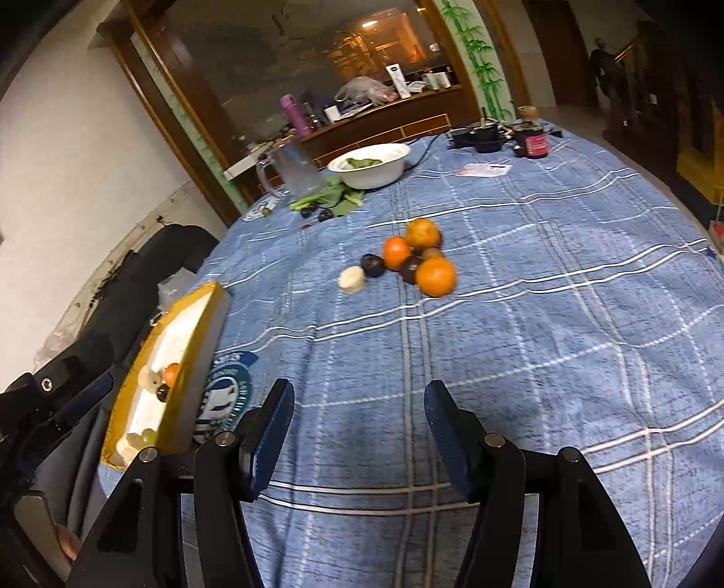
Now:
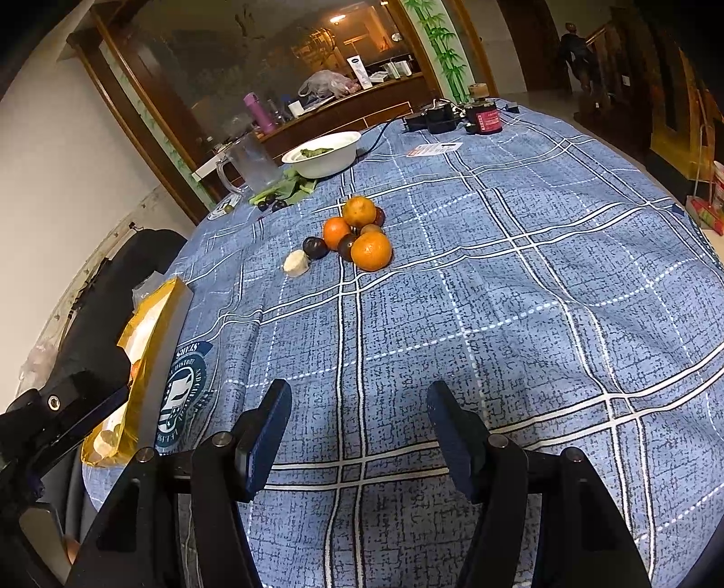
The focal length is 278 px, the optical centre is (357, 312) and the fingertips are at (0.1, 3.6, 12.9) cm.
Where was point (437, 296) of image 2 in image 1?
[504, 330]
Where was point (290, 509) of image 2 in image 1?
[354, 533]
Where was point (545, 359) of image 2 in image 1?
[599, 395]
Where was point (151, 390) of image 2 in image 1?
[188, 398]
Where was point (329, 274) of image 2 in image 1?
[389, 295]
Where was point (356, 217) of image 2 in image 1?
[421, 239]
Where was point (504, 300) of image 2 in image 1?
[566, 339]
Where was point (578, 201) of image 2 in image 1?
[627, 240]
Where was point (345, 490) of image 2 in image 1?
[416, 516]
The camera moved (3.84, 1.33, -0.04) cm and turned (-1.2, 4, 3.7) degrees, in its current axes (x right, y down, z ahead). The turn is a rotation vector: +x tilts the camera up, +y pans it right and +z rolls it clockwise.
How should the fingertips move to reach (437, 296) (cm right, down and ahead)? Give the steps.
In image 1: (504, 330)
Lens distortion: too large to triangulate
Estimated depth ≈ 19.1 cm
Right of the camera ≈ 5.7 cm
Down from the camera ≈ -1.1 cm
Offset = (right, down, depth) - fingertips = (5.7, -1.1, 19.1) - (0.1, 3.6, 12.9) = (5.6, -4.7, 6.2) cm
Would the fingertips close on that exact spot? no
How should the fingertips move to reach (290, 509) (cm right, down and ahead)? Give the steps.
In image 1: (354, 533)
Lens distortion: too large to triangulate
Estimated depth ≈ 13.4 cm
Right of the camera ≈ -4.1 cm
Down from the camera ≈ 12.0 cm
Offset = (right, down, depth) - fingertips = (-4.1, 12.0, 13.4) - (0.1, 3.6, 12.9) = (-4.2, 8.4, 0.5) cm
Would the fingertips close on that exact spot? no
